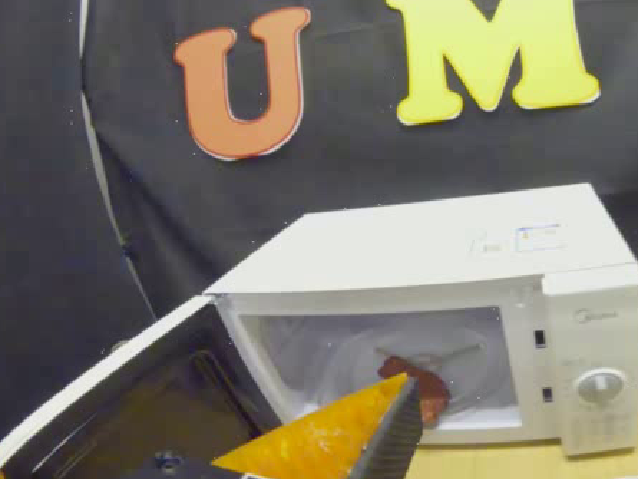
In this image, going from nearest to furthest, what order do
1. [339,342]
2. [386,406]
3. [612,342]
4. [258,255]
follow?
[386,406] → [612,342] → [258,255] → [339,342]

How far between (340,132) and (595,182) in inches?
18.74

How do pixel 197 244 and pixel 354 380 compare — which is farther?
pixel 197 244

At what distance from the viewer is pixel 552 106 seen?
67.8 centimetres

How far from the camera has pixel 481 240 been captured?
0.42 meters

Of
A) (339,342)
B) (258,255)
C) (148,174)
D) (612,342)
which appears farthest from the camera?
(148,174)

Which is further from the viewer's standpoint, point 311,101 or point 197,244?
point 197,244

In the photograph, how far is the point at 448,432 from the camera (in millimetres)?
458

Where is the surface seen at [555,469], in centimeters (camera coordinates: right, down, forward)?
(21.5, 28.5, 37.9)

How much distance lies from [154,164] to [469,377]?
2.452 feet

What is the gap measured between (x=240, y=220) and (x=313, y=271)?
1.532ft

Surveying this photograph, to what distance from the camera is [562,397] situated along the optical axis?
0.34 m

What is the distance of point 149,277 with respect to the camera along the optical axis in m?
0.97

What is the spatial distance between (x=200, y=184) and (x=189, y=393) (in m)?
0.56

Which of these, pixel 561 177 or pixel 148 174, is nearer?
pixel 561 177

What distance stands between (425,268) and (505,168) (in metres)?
0.46

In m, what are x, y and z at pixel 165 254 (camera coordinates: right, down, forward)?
(-0.344, 0.041, 0.958)

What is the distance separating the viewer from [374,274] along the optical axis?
0.41 m

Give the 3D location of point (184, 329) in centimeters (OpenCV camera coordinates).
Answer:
(-14.0, 9.6, 42.9)

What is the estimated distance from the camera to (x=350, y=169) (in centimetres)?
83.5

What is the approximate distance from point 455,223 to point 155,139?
2.207ft

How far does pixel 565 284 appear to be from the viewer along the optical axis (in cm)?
30.3

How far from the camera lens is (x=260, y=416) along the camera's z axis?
19.08 inches
